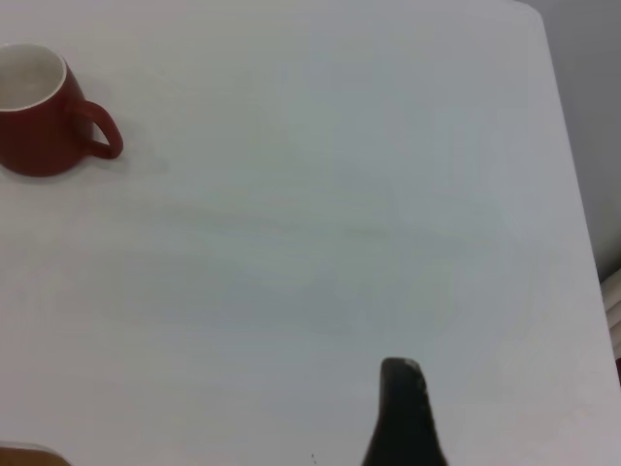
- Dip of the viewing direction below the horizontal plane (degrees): 60 deg
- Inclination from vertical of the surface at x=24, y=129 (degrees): 2 deg
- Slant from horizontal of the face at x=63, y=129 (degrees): 89 deg
